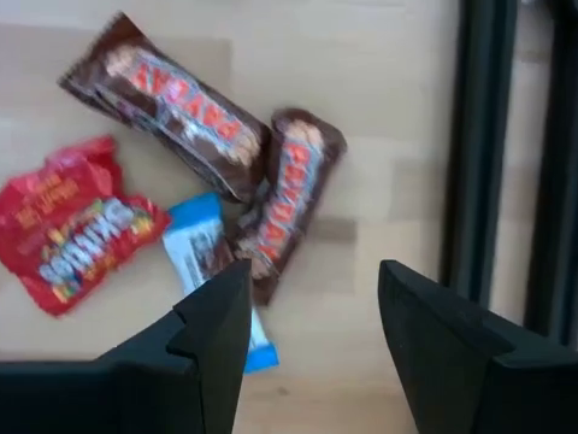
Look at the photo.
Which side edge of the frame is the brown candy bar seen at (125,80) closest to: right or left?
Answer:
left
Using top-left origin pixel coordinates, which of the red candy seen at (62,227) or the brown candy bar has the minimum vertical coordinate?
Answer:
the brown candy bar
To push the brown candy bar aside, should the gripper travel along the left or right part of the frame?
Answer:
left
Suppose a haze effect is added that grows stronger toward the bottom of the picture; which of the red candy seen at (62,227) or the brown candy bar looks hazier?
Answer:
the red candy
